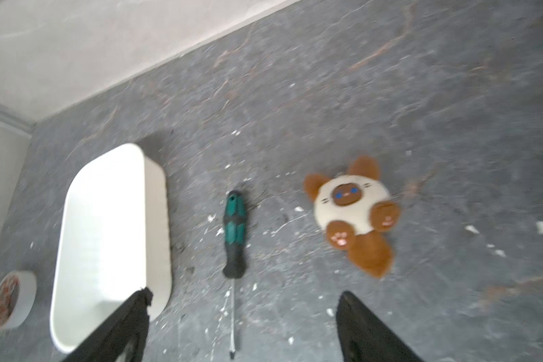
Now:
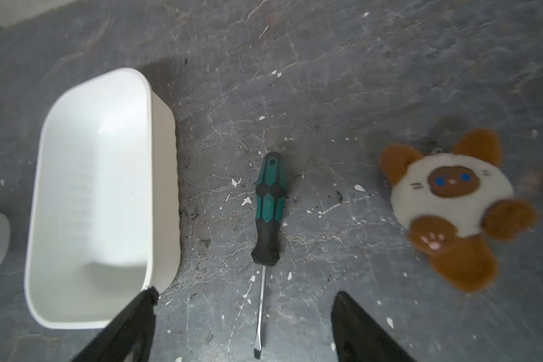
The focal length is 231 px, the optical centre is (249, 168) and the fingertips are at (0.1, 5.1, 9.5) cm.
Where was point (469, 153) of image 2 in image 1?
[358, 173]
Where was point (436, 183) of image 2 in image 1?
[336, 197]
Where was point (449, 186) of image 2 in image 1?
[345, 197]
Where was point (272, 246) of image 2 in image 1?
[237, 263]
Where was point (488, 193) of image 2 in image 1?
[369, 198]
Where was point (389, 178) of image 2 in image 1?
[311, 198]
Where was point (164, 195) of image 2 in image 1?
[155, 233]
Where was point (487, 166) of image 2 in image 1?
[368, 180]
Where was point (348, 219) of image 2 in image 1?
[293, 234]
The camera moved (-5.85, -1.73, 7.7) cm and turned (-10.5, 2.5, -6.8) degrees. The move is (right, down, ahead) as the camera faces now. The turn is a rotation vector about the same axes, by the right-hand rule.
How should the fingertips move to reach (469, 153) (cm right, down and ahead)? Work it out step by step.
Same point in image 1: (358, 173)
Lens distortion: small
Without the rotation = (358, 173) rotated by (10.5, -2.5, 6.8) degrees = (348, 143)
Shift in x = 348 - 469 = -121 px
Pixels from centre = 348 - 249 = 99 px
Depth = (focal length * move right - pixels from centre * move ahead) / shift = (231 * (-5.85) - 99 * 7.7) / (-121) = (-1351.35 - 762.3) / (-121) = -2113.65 / (-121) = 17.5 cm
Right of the camera = (x - centre x) * depth / focal length = (469 - 249) * 17.5 / 231 = 16.7 cm
Down from the camera = (y - centre y) * depth / focal length = (153 - 168) * 17.5 / 231 = -1.1 cm
Offset = (right, down, depth) - fingertips = (16.7, -1.1, 17.5) - (0.1, 5.1, 9.5) = (16.6, -6.2, 8.0) cm
If I closed now, would that point be between the fingertips? no
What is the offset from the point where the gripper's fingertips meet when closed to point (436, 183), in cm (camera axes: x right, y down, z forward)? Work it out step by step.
Same point in image 1: (336, 197)
Lens distortion: small
Without the rotation = (336, 197) rotated by (10.5, -2.5, 6.8) degrees = (322, 164)
Shift in x = 322 - 436 = -114 px
Pixels from centre = 322 - 249 = 73 px
Depth = (focal length * move right - pixels from centre * move ahead) / shift = (231 * (-5.85) - 73 * 7.7) / (-114) = (-1351.35 - 562.1) / (-114) = -1913.45 / (-114) = 16.8 cm
Right of the camera = (x - centre x) * depth / focal length = (436 - 249) * 16.8 / 231 = 13.6 cm
Down from the camera = (y - centre y) * depth / focal length = (183 - 168) * 16.8 / 231 = 1.1 cm
Offset = (right, down, depth) - fingertips = (13.6, 1.1, 16.8) - (0.1, 5.1, 9.5) = (13.5, -4.0, 7.3) cm
If I closed now, would that point be between the fingertips? no
